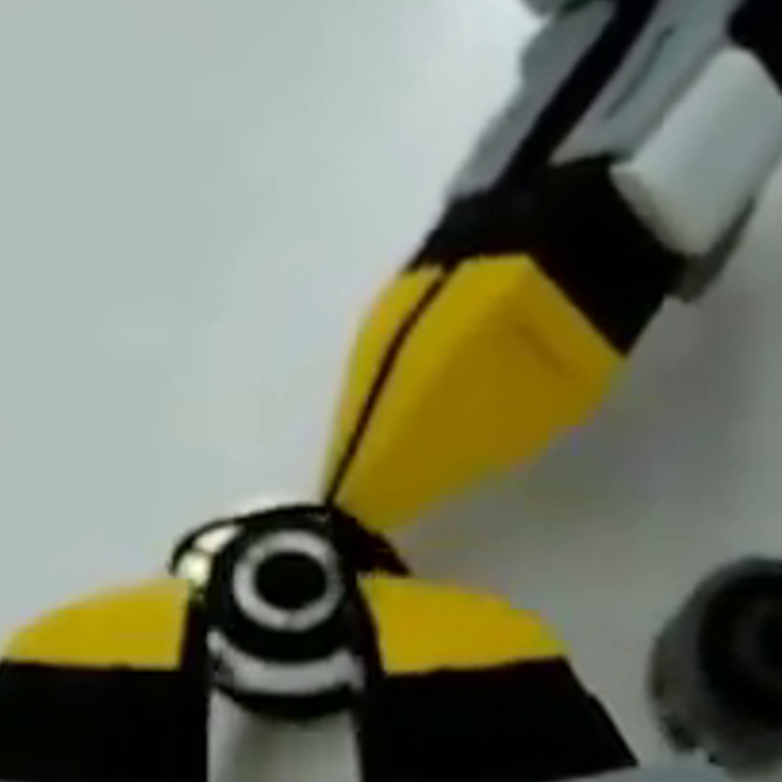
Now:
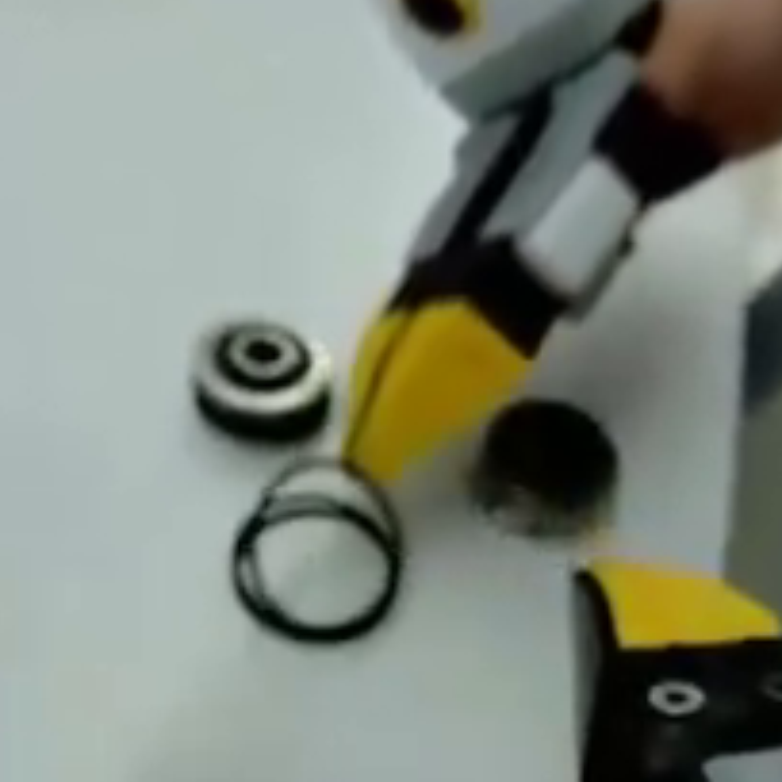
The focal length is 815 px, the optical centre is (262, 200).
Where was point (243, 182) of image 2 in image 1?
[214, 215]
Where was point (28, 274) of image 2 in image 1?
out of view
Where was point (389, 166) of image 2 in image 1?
[417, 154]
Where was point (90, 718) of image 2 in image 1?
out of view
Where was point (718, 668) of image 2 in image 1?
on the gripper
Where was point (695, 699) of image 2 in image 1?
on the gripper
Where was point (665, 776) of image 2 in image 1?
on the gripper
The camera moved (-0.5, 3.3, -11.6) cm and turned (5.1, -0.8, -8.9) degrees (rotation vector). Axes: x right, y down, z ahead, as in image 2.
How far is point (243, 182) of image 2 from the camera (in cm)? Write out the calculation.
Match in image 1: (214, 215)
Lens distortion: small
With the camera's turn undone = (214, 215) rotated by (-5.1, 0.8, 8.9) degrees = (218, 281)
Disparity in y = 281 - 182 = 99 px
Pixels from centre = 281 - 200 = 81 px
Depth = (focal length · move down - pixels from centre · move ahead) / disparity = (815 · 3.3 - 81 · (-11.6)) / 99 = (2689.5 - (-939.6)) / 99 = 3629.1 / 99 = 36.7 cm
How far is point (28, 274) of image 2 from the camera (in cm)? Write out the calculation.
Match in image 1: out of view, so can't triangulate
Estimated depth ≈ 29.9 cm
